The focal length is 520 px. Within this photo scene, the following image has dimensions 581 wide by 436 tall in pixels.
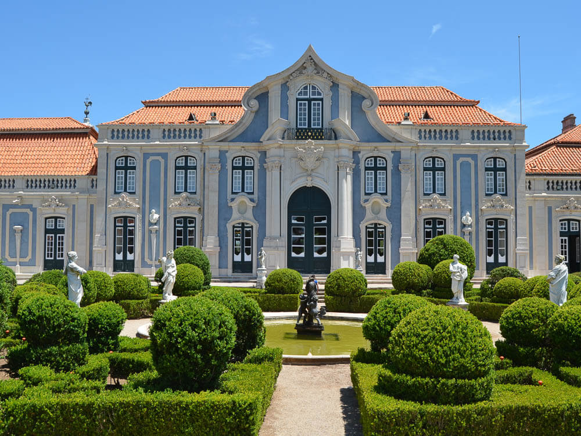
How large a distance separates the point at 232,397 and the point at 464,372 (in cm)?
317

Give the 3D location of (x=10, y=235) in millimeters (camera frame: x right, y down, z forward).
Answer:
(-15824, 969, 29297)

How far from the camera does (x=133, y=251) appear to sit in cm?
2855

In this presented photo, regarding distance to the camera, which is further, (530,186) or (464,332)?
(530,186)

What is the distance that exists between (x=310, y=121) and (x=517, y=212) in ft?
40.8

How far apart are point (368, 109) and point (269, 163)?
6.26 meters

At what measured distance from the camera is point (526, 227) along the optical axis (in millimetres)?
28312

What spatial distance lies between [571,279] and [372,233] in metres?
11.5

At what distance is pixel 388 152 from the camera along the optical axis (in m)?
28.7

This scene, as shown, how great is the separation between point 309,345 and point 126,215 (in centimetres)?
1799

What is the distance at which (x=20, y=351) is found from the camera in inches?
364

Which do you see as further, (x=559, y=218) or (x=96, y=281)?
(x=559, y=218)

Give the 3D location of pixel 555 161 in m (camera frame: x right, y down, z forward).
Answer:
(15.26, -3.23, 29.88)

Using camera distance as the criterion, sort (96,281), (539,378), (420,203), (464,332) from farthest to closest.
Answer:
(420,203), (96,281), (539,378), (464,332)

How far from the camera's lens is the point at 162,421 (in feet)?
22.5

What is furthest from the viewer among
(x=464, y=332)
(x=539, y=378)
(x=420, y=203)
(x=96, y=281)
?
(x=420, y=203)

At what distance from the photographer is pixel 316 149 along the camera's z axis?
28109 mm

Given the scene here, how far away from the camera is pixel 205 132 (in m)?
28.8

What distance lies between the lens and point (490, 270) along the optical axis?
2847cm

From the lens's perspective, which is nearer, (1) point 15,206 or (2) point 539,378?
(2) point 539,378

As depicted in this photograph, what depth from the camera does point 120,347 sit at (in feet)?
34.9

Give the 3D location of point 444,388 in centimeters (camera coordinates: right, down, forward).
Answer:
(207, 229, 699)

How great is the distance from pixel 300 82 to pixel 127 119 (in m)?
10.1
